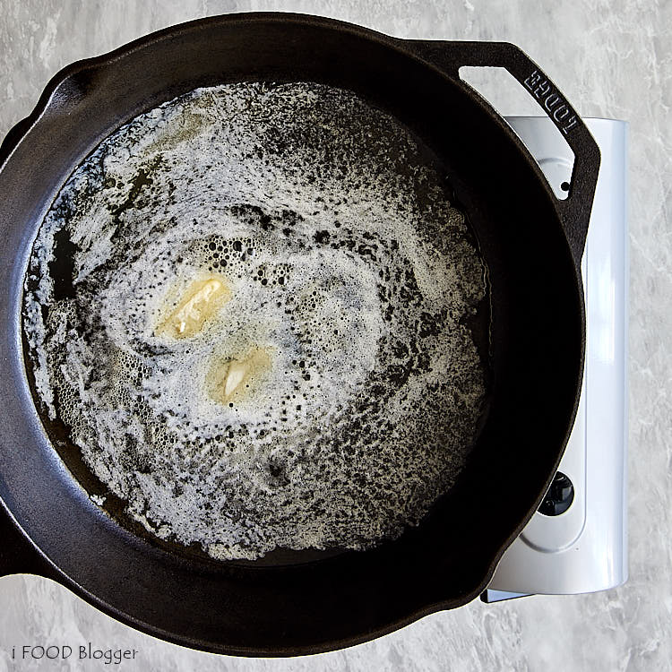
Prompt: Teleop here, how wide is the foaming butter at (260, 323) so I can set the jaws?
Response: About 26 centimeters

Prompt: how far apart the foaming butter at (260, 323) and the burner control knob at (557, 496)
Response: About 19 centimeters

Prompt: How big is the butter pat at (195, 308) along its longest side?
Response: About 5 centimeters

